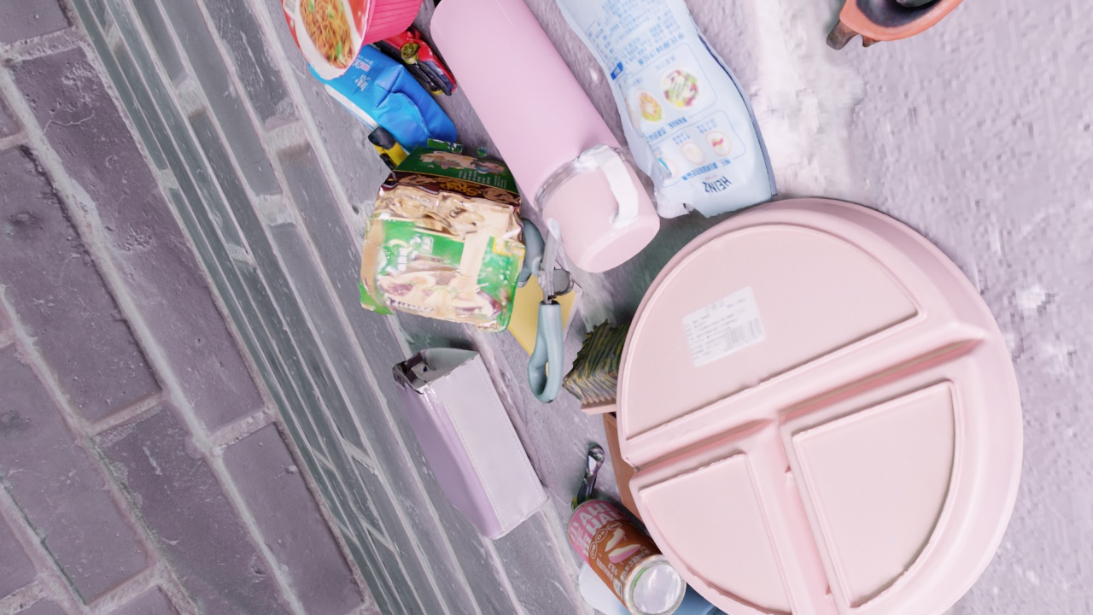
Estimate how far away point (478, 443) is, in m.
0.845
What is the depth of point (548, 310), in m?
0.582
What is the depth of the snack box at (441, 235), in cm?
61.9
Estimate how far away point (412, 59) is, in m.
0.628
